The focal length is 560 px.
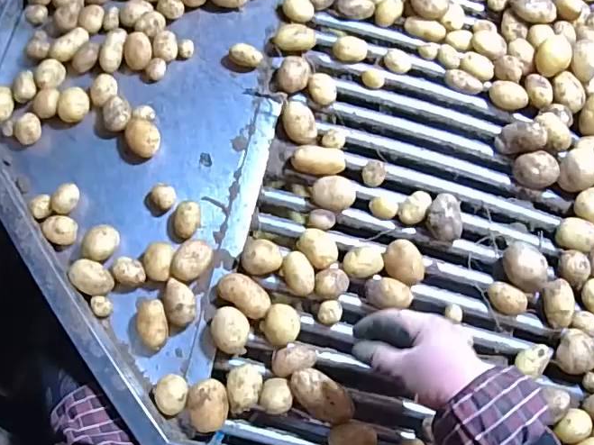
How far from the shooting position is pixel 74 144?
61.9 centimetres

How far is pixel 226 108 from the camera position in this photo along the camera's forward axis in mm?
634

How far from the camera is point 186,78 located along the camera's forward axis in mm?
649

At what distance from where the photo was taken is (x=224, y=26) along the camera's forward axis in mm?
669

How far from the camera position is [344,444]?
51.1cm

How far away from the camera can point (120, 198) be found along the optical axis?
0.597 metres

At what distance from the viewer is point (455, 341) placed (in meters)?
0.433

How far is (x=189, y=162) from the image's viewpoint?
2.003 feet
